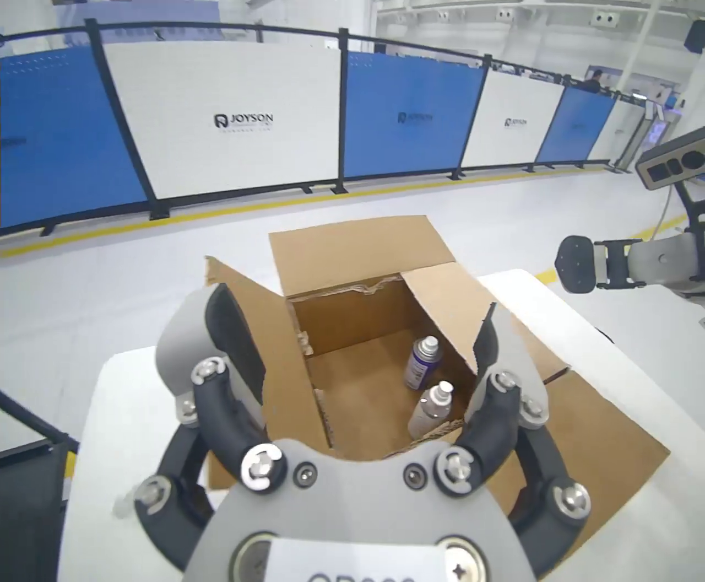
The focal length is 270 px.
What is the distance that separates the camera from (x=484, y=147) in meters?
2.810

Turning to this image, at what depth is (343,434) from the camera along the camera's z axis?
0.384 metres

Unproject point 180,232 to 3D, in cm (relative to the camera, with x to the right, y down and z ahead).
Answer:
(-128.0, -43.2, 186.4)

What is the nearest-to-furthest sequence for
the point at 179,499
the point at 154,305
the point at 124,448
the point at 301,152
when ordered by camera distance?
the point at 179,499
the point at 124,448
the point at 154,305
the point at 301,152

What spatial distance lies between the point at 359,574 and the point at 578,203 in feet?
12.114

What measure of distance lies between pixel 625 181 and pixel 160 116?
5422 mm

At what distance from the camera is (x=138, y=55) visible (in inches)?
54.95

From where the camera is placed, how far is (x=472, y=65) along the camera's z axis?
2.275 metres

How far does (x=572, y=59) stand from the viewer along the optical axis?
337.2 cm

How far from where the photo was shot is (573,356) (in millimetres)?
523

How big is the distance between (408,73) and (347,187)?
101.8cm

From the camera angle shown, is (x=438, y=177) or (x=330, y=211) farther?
(x=438, y=177)

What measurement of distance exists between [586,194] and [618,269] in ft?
12.421

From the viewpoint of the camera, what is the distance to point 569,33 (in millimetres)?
3194

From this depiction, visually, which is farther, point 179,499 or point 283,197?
point 283,197

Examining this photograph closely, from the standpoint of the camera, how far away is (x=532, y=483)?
0.224 feet

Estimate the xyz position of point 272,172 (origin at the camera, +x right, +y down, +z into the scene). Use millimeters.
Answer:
(-694, -976, 2129)

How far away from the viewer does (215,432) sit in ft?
0.218

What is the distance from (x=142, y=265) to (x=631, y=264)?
2.080 m

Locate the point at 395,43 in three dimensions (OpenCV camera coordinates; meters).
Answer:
(0.289, -1.884, 1.895)

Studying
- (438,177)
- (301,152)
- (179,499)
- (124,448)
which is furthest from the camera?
(438,177)

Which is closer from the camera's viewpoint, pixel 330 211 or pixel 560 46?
pixel 330 211

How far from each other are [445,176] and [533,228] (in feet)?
3.728
